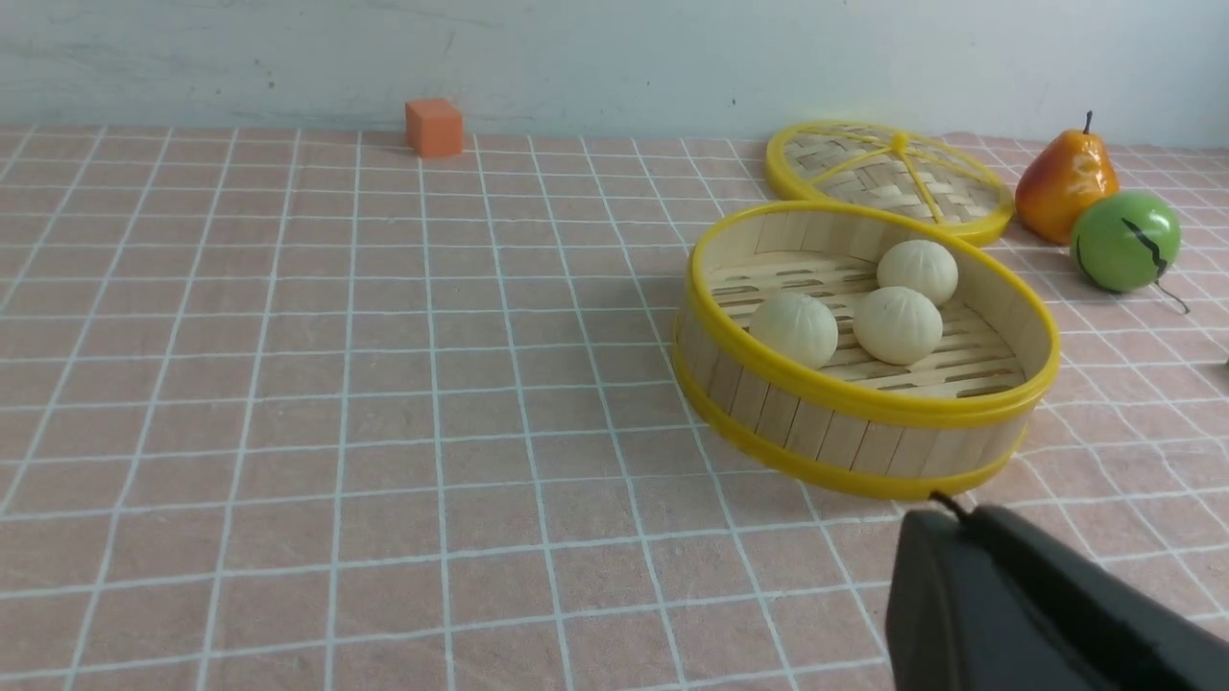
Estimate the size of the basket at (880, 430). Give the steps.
Physical span ≈ 19.5 cm
Edge pixels: (685, 299), (1037, 402)
Span in the image = √((1037 − 685)² + (402 − 299)²) = 367 px
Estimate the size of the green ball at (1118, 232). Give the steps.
Physical span ≈ 7.2 cm
Edge pixels: (1091, 205), (1161, 275)
Span in the image = √((1161 − 1091)² + (275 − 205)²) = 99 px
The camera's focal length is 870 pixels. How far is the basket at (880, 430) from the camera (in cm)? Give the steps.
Distance from the camera = focal length × physical span / span in the image = 870 × 19.5 / 367 = 46.2 cm
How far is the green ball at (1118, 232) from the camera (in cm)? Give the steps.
Distance from the camera = focal length × physical span / span in the image = 870 × 7.2 / 99 = 63.3 cm
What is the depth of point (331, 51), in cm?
69.6
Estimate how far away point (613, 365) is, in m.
0.531
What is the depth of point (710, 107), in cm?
80.4
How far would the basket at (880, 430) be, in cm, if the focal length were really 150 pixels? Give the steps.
Distance from the camera = focal length × physical span / span in the image = 150 × 19.5 / 367 = 8.0 cm
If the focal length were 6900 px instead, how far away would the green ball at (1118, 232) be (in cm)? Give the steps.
Distance from the camera = focal length × physical span / span in the image = 6900 × 7.2 / 99 = 501.8 cm
